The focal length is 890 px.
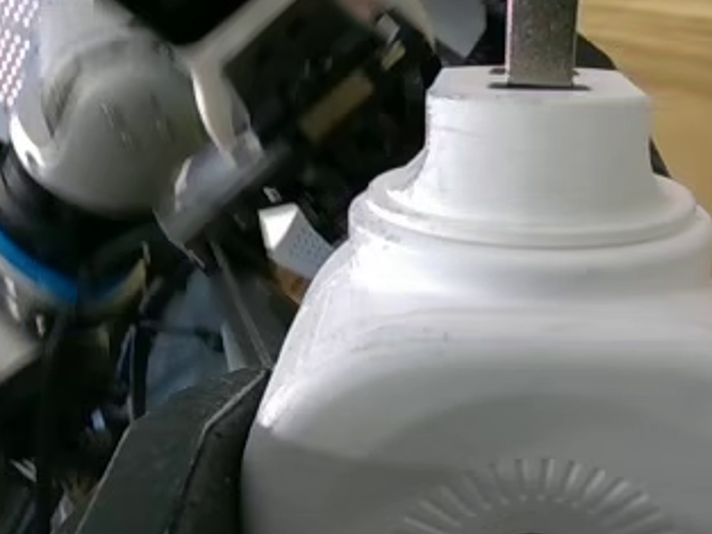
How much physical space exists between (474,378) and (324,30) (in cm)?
13.3

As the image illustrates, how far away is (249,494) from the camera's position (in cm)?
8.2

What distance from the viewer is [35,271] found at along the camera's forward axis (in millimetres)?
326

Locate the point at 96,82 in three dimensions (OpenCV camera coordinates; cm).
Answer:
(-7.4, -5.3, 26.4)

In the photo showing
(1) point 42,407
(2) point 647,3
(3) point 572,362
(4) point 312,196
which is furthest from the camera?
(2) point 647,3

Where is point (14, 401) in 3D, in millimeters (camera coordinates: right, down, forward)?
(-129, 51, 350)

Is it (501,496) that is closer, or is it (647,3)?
(501,496)

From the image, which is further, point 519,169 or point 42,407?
point 42,407

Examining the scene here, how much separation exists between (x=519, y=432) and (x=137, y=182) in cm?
23.5

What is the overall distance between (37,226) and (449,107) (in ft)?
0.852

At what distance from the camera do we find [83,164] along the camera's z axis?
282 mm

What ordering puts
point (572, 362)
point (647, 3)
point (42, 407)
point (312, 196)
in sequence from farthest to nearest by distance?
1. point (647, 3)
2. point (42, 407)
3. point (312, 196)
4. point (572, 362)

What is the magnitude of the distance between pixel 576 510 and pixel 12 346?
30.5cm

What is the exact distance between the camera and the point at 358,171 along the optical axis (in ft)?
0.680

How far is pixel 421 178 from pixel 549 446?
28 mm

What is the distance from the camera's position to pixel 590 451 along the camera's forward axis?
7.6 centimetres

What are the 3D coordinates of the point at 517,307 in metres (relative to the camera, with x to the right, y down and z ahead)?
(0.014, 0.004, 0.077)

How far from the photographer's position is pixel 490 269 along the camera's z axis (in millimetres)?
78

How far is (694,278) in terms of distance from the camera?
0.080m

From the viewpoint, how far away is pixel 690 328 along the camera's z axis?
7.5 centimetres

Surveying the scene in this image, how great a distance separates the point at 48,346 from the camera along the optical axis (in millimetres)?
343

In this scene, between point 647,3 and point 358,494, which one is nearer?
point 358,494
